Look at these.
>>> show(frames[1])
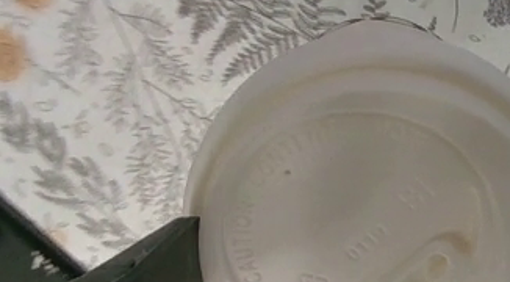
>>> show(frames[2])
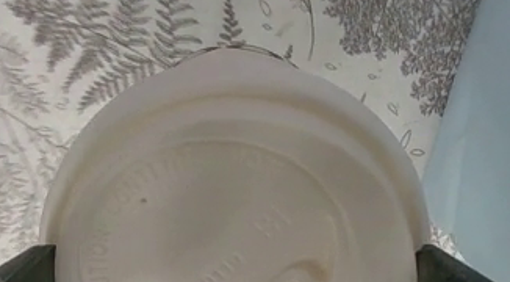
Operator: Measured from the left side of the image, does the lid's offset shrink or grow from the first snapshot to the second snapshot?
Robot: Shrink.
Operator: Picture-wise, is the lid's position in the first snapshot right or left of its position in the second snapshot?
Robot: Right.
